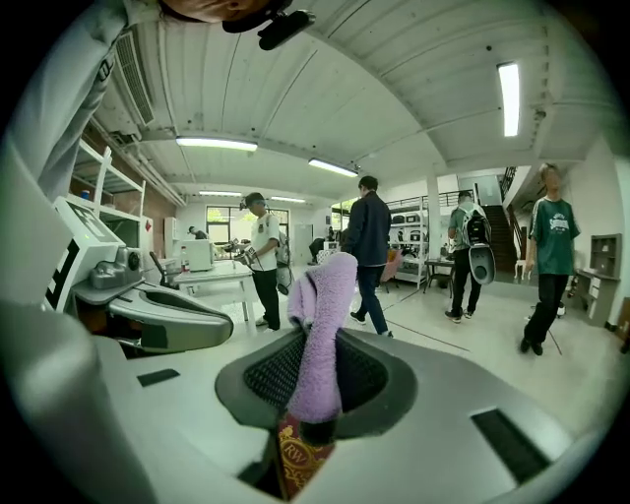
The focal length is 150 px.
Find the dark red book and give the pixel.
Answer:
[296, 458]

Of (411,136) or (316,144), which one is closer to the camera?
(411,136)

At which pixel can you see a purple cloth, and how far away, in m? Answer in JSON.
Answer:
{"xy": [325, 295], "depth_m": 0.103}

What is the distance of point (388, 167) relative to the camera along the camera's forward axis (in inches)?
133.85

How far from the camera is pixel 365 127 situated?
2.13 metres

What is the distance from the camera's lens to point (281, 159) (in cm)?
305.5

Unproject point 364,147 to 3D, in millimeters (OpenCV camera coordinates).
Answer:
(987, -2313, 2724)

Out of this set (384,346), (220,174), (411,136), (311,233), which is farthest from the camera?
(311,233)

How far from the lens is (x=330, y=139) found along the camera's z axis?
2548mm

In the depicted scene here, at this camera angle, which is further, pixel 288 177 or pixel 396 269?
pixel 288 177

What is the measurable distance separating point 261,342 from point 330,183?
4857mm

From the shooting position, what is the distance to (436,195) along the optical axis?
3.00 meters

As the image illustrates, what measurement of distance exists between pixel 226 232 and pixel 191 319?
21.539 ft

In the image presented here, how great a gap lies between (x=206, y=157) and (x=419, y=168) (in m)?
5.32

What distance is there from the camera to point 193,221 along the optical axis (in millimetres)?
4741

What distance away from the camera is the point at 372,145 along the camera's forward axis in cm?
262.4

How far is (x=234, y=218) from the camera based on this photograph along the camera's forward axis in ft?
18.04

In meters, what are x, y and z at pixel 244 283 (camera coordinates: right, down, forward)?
(-0.633, 0.256, 1.171)

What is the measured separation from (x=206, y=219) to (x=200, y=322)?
264.08 inches
